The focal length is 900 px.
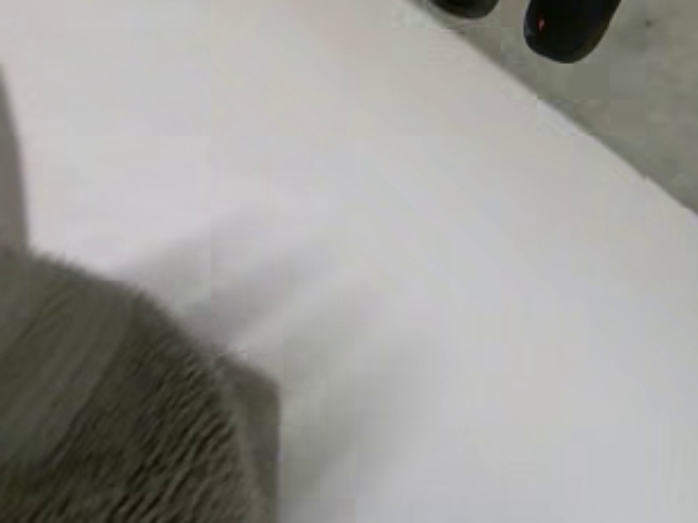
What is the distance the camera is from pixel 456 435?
30.1 centimetres

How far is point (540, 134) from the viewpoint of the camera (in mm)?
587

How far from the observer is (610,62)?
24.51 inches

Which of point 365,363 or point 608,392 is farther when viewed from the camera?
point 608,392

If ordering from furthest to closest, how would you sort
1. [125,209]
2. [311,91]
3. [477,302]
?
[311,91], [477,302], [125,209]

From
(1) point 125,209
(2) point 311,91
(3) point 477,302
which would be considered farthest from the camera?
(2) point 311,91

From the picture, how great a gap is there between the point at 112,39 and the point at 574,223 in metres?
0.26

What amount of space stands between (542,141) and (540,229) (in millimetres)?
128

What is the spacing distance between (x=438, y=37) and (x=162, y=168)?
35.0cm

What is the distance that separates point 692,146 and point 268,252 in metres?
0.39

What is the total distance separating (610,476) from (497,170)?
0.21 meters

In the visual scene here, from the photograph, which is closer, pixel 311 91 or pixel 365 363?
pixel 365 363

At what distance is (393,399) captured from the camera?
0.980ft

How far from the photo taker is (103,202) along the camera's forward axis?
11.70 inches

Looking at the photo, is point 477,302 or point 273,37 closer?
point 477,302

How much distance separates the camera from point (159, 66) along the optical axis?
38.7 centimetres

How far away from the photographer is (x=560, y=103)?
644 millimetres

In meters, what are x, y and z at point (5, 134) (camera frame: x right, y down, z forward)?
(-0.118, -0.044, 0.294)

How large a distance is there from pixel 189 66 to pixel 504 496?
230 millimetres

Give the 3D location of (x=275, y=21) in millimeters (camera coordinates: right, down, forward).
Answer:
(-42, -135, 498)

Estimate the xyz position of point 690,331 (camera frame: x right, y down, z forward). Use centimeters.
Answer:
(16.2, 3.4, 46.4)

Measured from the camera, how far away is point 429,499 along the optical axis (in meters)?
0.27

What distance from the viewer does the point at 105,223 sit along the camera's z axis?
11.42 inches
